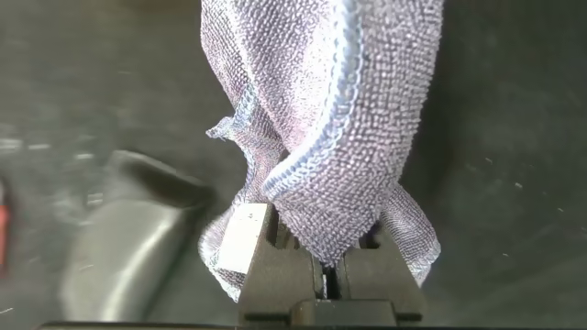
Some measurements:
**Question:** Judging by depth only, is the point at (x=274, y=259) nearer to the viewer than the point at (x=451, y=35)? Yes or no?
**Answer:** yes

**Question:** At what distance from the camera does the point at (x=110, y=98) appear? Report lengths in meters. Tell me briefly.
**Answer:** Maybe 0.206 metres.

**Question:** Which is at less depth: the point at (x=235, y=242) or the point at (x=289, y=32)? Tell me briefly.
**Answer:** The point at (x=289, y=32).

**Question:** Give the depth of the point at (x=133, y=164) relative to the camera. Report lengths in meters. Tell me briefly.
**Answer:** Around 0.209 metres.

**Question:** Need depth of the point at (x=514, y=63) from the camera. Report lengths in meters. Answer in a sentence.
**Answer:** It's about 0.160 metres away.

